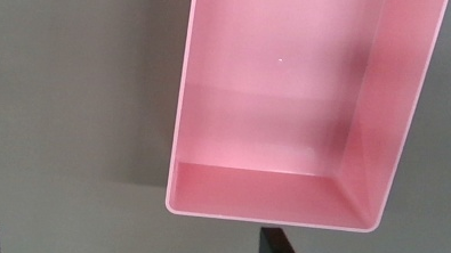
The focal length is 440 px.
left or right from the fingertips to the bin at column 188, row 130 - Right
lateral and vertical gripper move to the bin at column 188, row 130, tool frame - Right: 0.048 metres, then down: 0.057 metres
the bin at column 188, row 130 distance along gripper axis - 0.394 metres
